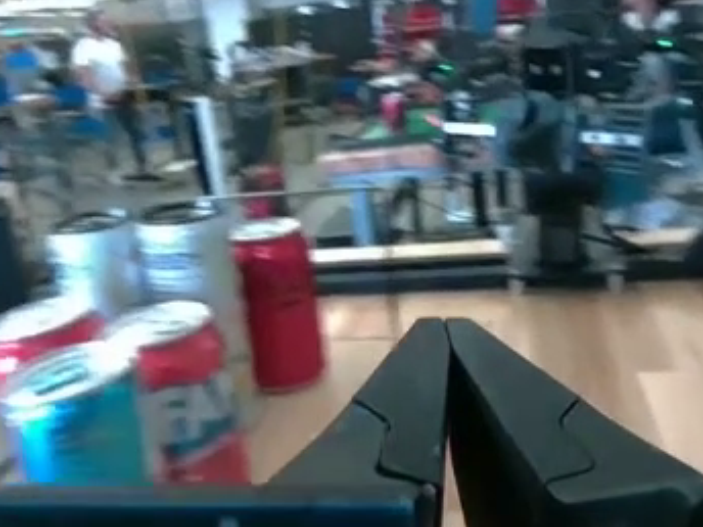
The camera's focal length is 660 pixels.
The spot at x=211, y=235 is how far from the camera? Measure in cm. 42.2
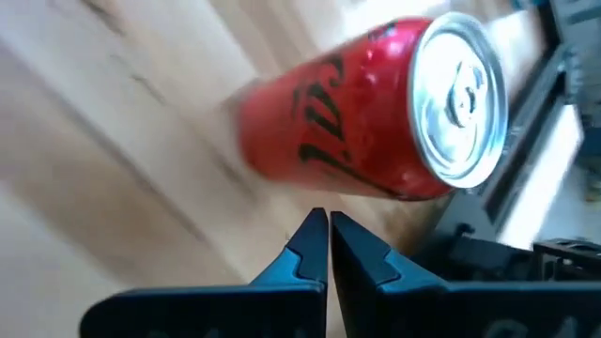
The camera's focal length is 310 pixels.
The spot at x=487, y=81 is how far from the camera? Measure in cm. 10.9
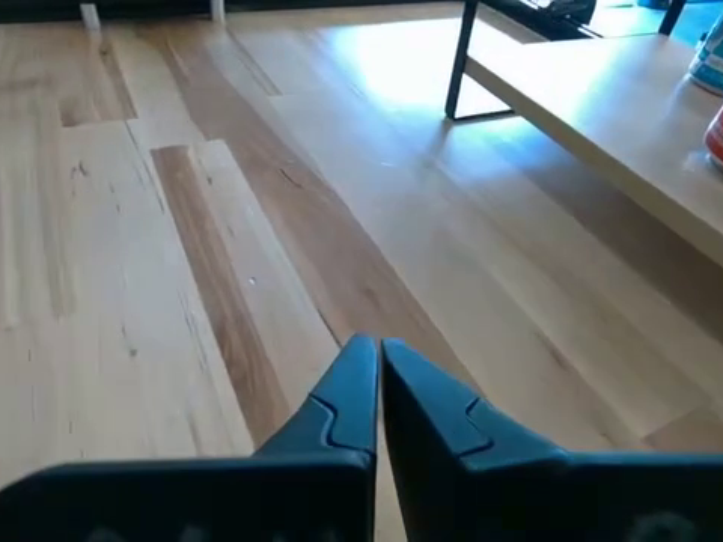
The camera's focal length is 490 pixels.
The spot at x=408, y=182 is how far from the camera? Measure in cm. 28.7
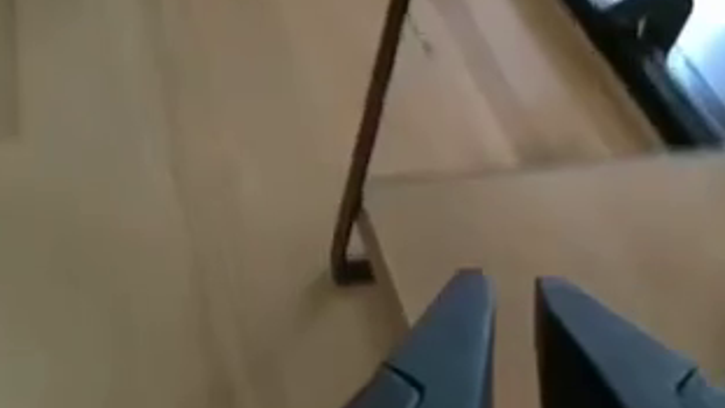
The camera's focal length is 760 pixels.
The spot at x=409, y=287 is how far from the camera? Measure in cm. 24.0
